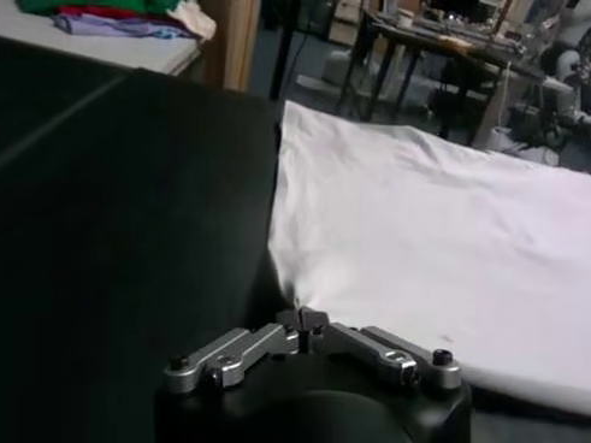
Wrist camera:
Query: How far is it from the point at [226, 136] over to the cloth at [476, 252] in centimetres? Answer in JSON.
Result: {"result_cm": 30.4}
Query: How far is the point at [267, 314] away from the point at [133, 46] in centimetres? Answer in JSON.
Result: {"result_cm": 63.1}
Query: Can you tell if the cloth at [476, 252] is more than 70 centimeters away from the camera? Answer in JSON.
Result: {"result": false}
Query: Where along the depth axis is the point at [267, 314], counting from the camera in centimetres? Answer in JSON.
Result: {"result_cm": 27.5}
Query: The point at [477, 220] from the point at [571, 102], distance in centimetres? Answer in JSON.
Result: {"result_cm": 257.9}
